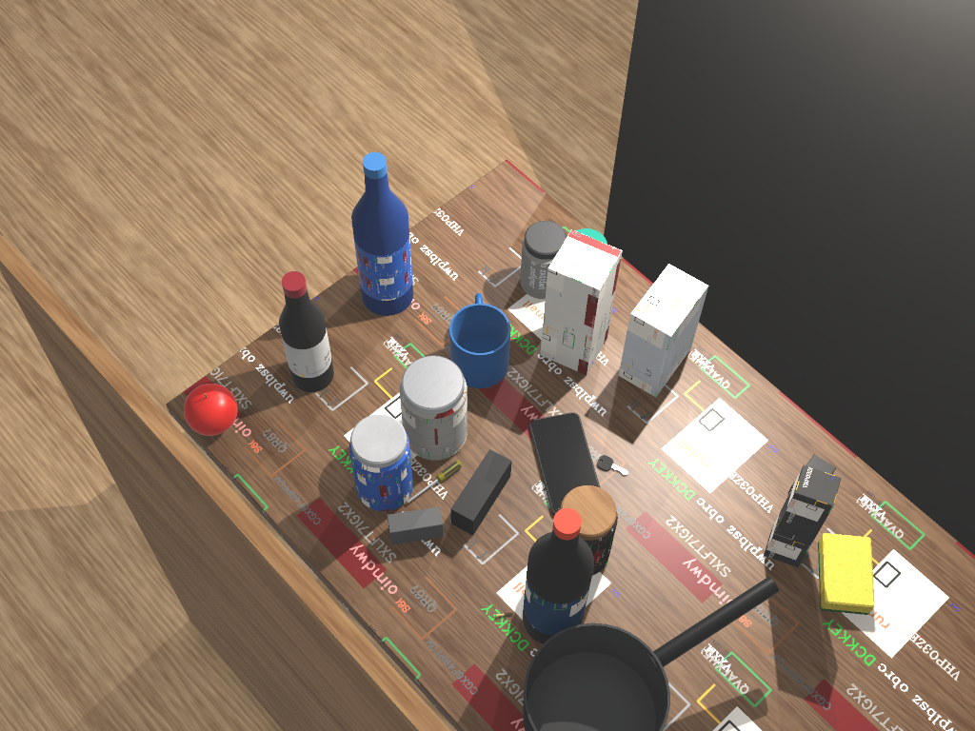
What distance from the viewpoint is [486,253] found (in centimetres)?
194.3

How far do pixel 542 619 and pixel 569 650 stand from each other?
0.256 ft

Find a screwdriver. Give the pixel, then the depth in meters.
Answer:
[441,477], 1.743 meters

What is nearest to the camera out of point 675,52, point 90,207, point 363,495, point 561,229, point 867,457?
point 363,495

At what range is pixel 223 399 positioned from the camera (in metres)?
1.743

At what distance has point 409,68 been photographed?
3.060 metres

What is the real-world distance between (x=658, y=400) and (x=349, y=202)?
4.063 feet

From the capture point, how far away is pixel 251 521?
1.219m

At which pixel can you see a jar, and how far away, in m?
(381, 463), 1.608 m

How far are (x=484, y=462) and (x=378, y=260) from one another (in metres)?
0.309

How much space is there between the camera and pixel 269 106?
299.5 centimetres

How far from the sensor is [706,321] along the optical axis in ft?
8.012

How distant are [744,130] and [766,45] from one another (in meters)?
0.183

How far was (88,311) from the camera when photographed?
8.875ft

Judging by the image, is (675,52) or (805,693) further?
(675,52)

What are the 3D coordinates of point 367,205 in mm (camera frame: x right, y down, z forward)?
(-157, -209, 1700)

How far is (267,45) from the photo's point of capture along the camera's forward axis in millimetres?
3091

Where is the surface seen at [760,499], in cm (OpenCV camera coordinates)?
(36.4, 17.9, 174.4)

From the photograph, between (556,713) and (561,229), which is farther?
(561,229)
